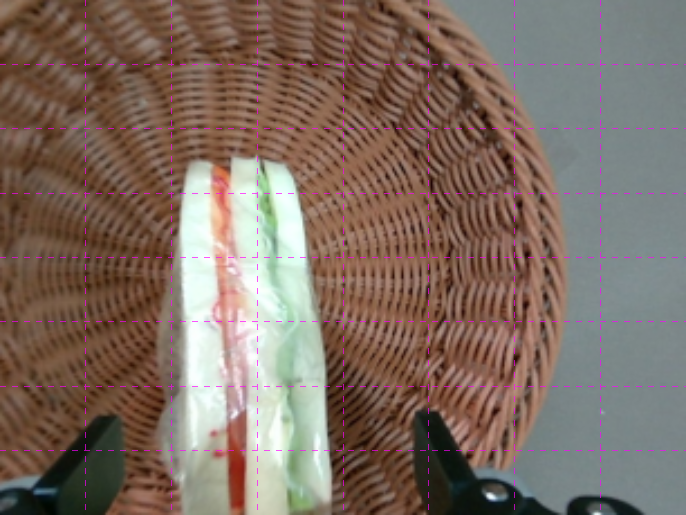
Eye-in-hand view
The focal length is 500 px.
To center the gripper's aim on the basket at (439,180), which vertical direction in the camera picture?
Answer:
Up.
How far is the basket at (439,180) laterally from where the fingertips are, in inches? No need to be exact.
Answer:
3 inches right.
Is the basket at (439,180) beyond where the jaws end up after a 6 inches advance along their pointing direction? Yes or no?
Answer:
No.
